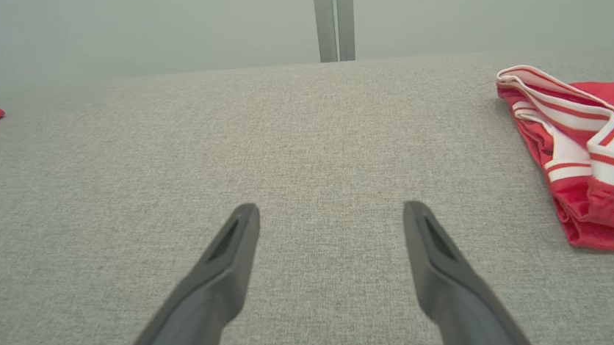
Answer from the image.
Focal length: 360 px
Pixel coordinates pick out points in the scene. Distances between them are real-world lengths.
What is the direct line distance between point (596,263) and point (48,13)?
100.1 cm
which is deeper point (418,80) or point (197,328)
point (418,80)
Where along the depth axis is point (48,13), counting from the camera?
78.0 cm
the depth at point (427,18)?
70.7 cm
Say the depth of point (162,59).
81.5 cm
